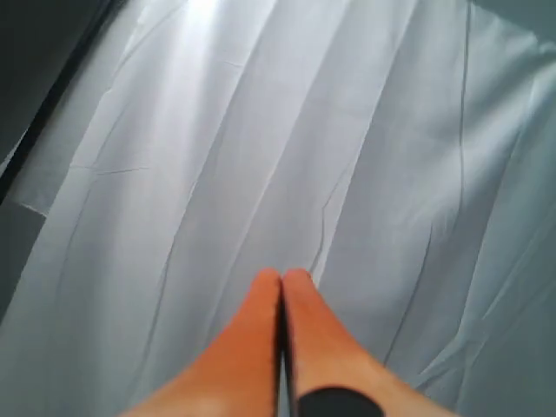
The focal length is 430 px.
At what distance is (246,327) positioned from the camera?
86mm

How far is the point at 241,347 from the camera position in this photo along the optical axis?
7.8 cm

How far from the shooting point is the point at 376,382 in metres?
0.07

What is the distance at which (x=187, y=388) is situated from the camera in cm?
6.6

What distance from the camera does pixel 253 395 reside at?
0.205ft

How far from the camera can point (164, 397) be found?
6.2 cm

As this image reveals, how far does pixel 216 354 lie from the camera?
7.7 centimetres
